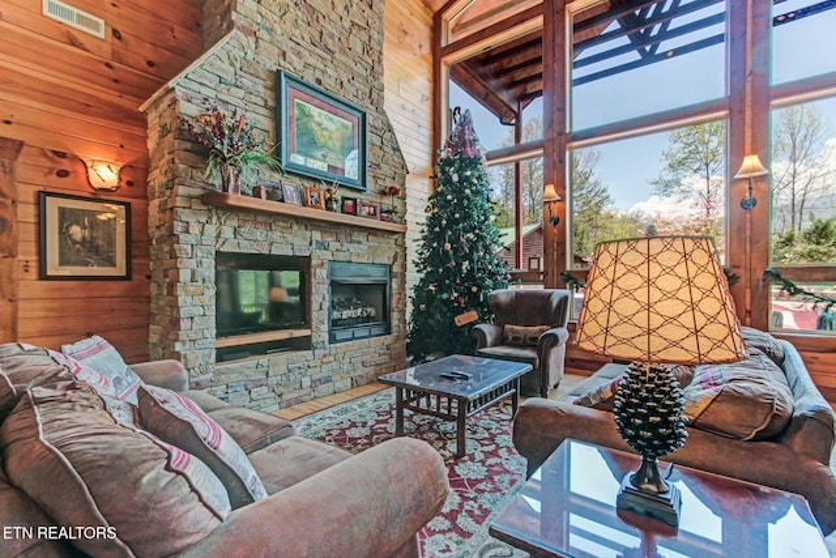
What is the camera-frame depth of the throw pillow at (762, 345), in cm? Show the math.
Edges: (741, 332), (784, 354)
Physical size across the line of sight ≈ 27.7 cm
Size in pixels = √((784 - 741)² + (354 - 332)²) = 48 px
Focal length ≈ 390 px
Depth = focal length × physical size / size in pixels = 390 × 27.7 / 48 = 225.1 cm
